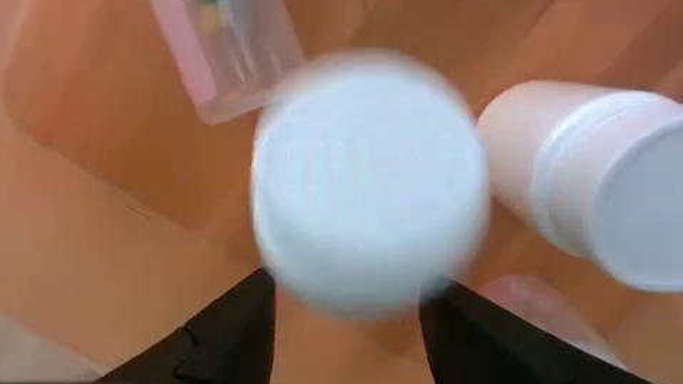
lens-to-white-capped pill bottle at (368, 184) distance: 8.8 centimeters
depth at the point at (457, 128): 9.1 centimeters
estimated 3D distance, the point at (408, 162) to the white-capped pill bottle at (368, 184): 0.9 centimeters
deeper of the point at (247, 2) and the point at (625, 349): the point at (625, 349)
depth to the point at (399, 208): 8.8 centimeters
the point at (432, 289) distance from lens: 9.5 centimeters
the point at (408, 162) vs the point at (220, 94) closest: the point at (408, 162)
